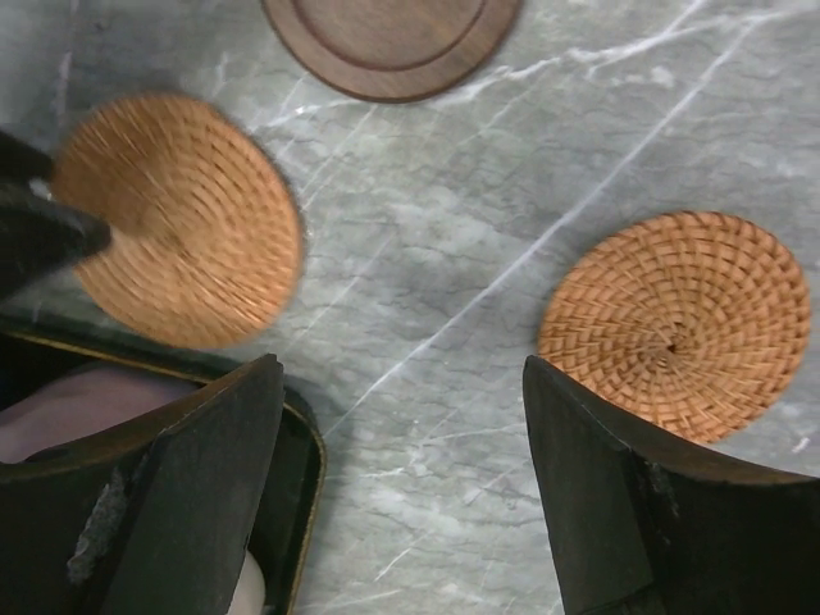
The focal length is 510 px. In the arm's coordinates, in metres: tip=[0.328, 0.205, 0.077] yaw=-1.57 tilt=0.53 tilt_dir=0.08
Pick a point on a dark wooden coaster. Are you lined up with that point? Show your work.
Dark wooden coaster: at (377, 50)
Spot straight below the gripper: (415, 299)
Gap right in the image ≈ -0.012 m
Gap up in the image ≈ 0.091 m
Image right, in the arm's axes = (cos(yaw), sin(yaw)) = (cos(-1.57), sin(-1.57)) = (0.001, -1.000)
Image up, in the arm's axes = (-sin(yaw), cos(yaw)) = (1.000, 0.001)
Move = gap right * image right + gap up * image up = -0.012 * (0.001, -1.000) + 0.091 * (1.000, 0.001) = (0.091, 0.012) m
Target = tip + move = (0.328, 0.205) + (0.091, 0.012) = (0.419, 0.217) m
Distance to move = sqrt(0.091^2 + 0.012^2) = 0.092 m
Lined up (within 0.02 m)? 0.092 >= 0.02, so no
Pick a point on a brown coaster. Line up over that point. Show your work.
Brown coaster: at (679, 319)
Spot straight below the gripper: (415, 299)
Gap right in the image ≈ 0.106 m
Gap up in the image ≈ -0.006 m
Image right, in the arm's axes = (cos(yaw), sin(yaw)) = (cos(-1.57), sin(-1.57)) = (0.001, -1.000)
Image up, in the arm's axes = (-sin(yaw), cos(yaw)) = (1.000, 0.001)
Move = gap right * image right + gap up * image up = 0.106 * (0.001, -1.000) + (-0.006) * (1.000, 0.001) = (-0.006, -0.106) m
Target = tip + move = (0.328, 0.205) + (-0.006, -0.106) = (0.322, 0.099) m
Distance to move = sqrt((-0.006)^2 + (-0.106)^2) = 0.106 m
Lined up to begin with (within 0.02 m)? 0.106 >= 0.02, so no
